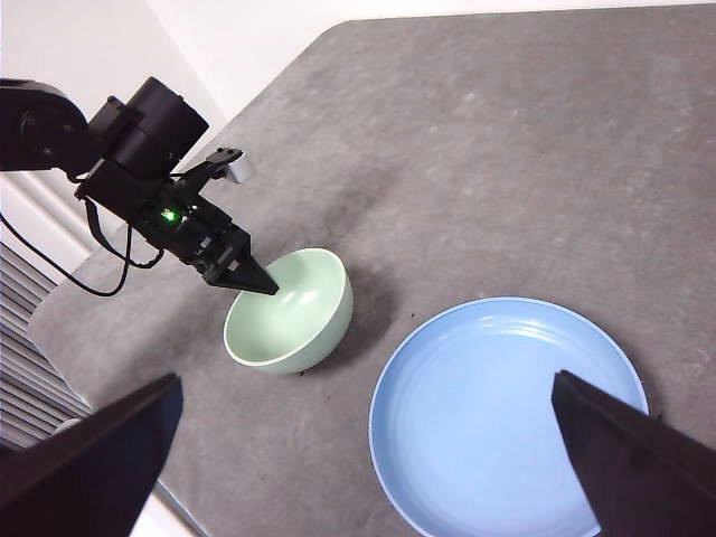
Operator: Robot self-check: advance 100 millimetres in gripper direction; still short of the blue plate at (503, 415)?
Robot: yes
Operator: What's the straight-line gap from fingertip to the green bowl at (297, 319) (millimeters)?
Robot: 411
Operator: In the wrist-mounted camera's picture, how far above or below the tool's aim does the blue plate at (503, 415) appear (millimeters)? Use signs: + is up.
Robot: -176
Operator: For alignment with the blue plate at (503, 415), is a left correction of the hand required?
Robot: no
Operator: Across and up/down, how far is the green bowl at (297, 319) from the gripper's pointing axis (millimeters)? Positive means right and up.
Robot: [-73, -170]
